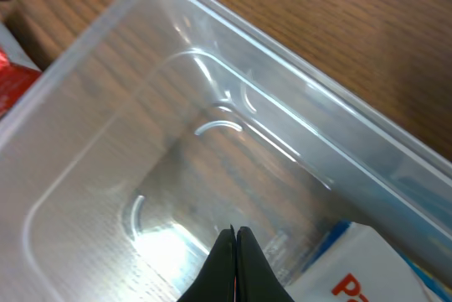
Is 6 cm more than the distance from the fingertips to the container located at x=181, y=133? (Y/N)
N
